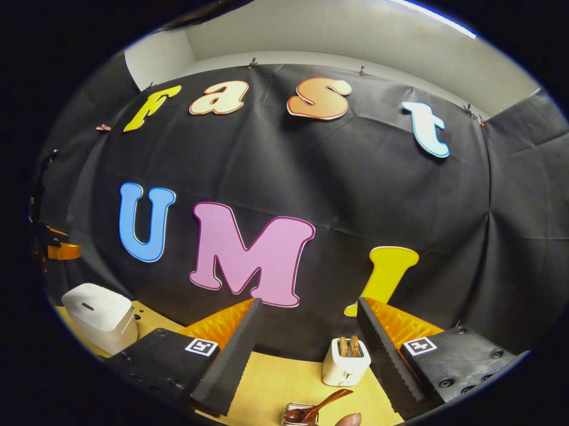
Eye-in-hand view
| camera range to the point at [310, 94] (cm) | 53.9 |
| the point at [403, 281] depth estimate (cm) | 47.3 |
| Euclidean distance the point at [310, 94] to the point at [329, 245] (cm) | 58.0 |
